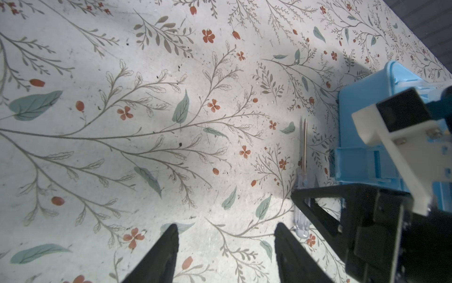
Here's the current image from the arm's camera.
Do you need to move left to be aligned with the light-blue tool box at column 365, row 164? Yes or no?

no

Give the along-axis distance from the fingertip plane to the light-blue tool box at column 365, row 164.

114 millimeters

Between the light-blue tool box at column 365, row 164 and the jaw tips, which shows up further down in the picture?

the jaw tips

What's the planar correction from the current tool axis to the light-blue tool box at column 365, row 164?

right by 189 millimeters / down by 34 millimeters

